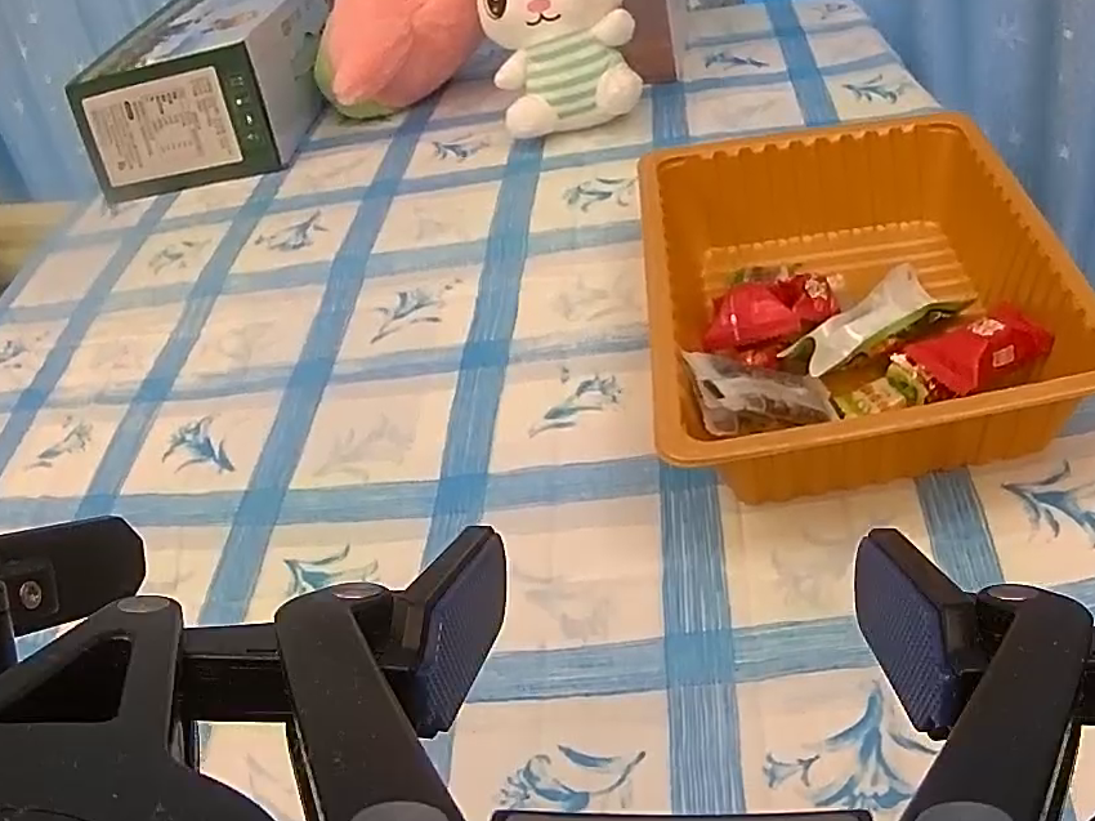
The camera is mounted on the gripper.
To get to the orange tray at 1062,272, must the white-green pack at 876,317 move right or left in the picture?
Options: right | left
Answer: right
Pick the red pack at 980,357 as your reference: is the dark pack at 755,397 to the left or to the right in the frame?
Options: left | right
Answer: left
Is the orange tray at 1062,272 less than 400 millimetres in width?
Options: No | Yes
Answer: Yes
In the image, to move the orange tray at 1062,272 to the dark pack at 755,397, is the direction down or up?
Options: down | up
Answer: down
